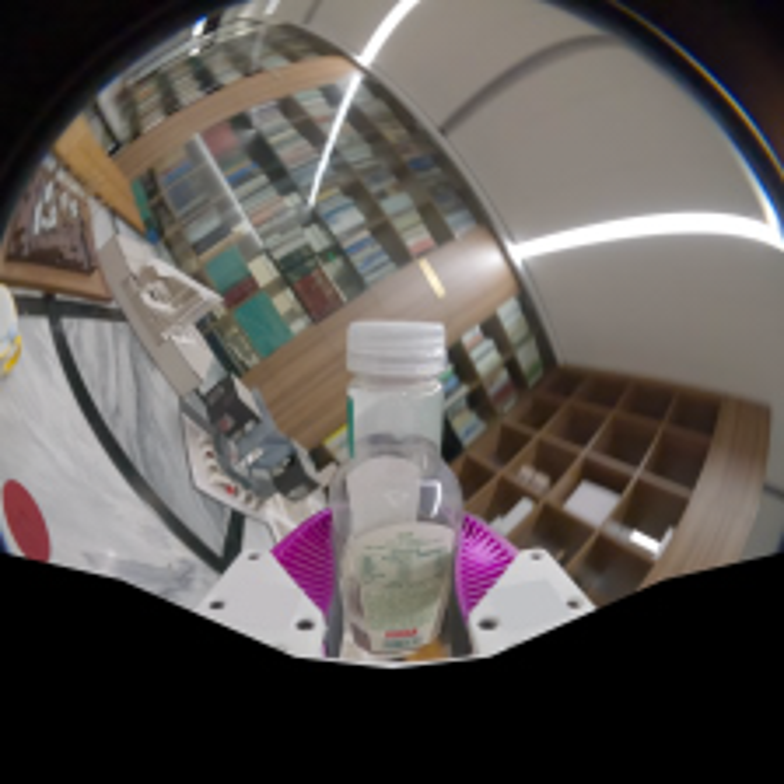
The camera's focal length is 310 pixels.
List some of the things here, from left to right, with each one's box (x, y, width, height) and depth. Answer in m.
book: [462, 326, 21, 24], 2.662 m
wooden cubby shelf: [472, 424, 60, 45], 2.910 m
wooden cubby shelf: [508, 504, 87, 60], 1.957 m
wooden cubby shelf: [508, 438, 70, 59], 2.394 m
wooden cubby shelf: [508, 396, 52, 34], 2.991 m
book: [514, 340, 28, 45], 2.959 m
wooden cubby shelf: [546, 402, 60, 46], 2.538 m
white box: [564, 480, 56, 45], 1.799 m
wooden cubby shelf: [567, 536, 84, 70], 1.475 m
wooden cubby shelf: [574, 378, 52, 32], 2.537 m
wooden cubby shelf: [592, 413, 66, 56], 2.064 m

